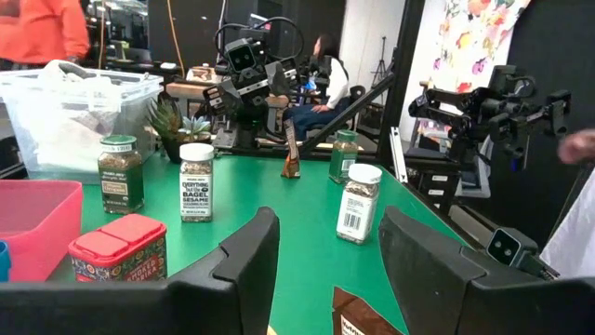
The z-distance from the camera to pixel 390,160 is 0.856 m.
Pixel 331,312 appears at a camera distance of 0.314 m.
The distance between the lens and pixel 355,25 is 3.738 m.
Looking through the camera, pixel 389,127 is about 0.839 m away.
